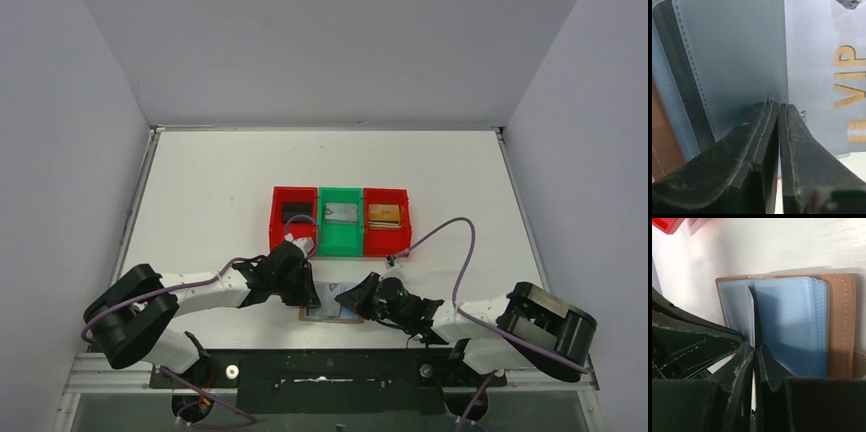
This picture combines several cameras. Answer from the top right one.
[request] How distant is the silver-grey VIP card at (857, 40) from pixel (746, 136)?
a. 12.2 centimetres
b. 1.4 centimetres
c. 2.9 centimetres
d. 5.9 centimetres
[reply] d
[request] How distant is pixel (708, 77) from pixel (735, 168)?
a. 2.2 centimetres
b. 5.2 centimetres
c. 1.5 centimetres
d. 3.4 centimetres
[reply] b
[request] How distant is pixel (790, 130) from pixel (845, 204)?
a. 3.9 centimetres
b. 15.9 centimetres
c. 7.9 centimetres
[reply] c
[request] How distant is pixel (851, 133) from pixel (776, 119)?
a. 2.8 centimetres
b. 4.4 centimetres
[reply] b
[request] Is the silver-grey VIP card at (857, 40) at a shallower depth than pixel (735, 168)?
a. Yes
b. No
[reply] b
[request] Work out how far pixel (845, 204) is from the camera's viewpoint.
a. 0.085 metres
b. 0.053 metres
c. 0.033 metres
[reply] c
